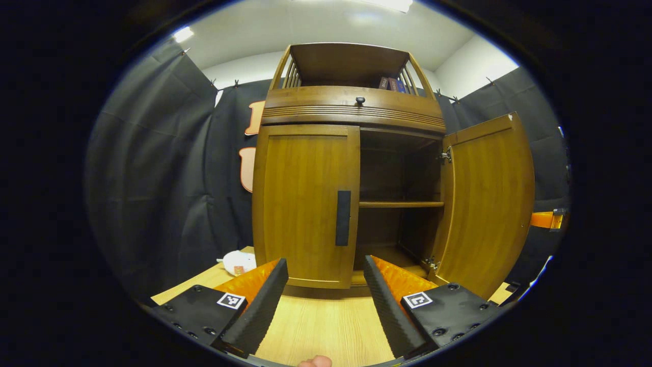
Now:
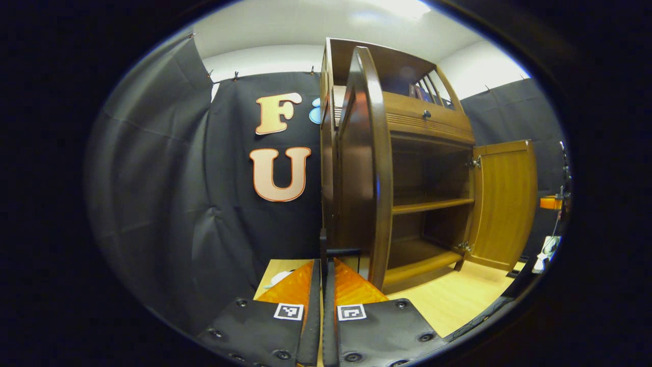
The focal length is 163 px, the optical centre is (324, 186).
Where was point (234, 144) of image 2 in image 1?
[230, 143]
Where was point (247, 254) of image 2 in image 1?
[233, 240]
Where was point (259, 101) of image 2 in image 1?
[251, 105]
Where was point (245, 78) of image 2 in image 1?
[244, 85]
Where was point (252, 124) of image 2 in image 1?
[244, 126]
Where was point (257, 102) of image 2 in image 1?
[250, 107]
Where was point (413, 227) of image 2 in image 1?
[390, 232]
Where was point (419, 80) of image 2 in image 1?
[399, 74]
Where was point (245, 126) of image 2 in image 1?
[239, 127]
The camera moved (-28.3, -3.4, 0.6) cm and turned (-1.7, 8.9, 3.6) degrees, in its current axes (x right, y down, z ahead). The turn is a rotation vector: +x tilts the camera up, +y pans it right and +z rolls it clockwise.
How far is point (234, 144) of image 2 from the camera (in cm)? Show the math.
Match in image 1: (230, 143)
Lens distortion: too large to triangulate
Depth ≈ 83.0 cm
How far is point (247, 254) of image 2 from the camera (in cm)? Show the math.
Match in image 1: (233, 240)
Lens distortion: too large to triangulate
Depth ≈ 86.1 cm
